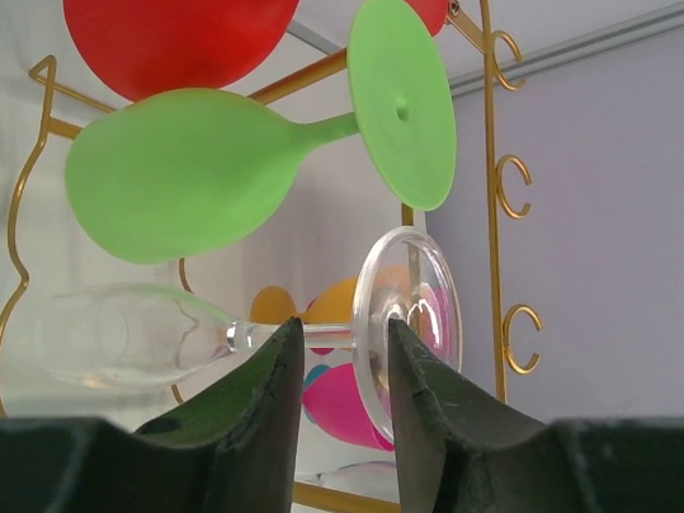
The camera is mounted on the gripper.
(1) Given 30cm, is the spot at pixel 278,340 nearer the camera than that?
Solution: yes
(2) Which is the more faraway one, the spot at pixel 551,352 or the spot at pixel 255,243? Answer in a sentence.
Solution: Comparing the spot at pixel 551,352 with the spot at pixel 255,243, the object at greater depth is the spot at pixel 551,352.
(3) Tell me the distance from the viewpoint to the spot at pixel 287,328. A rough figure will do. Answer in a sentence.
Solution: The spot at pixel 287,328 has a depth from the camera of 13cm.
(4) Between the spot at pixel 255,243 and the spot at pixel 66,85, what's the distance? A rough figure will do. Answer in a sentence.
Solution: The actual distance between the spot at pixel 255,243 and the spot at pixel 66,85 is close to 24cm.
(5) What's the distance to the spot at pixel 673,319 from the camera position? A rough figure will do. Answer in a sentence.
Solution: The range from the camera to the spot at pixel 673,319 is 73cm.
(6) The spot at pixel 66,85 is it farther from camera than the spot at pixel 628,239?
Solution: no
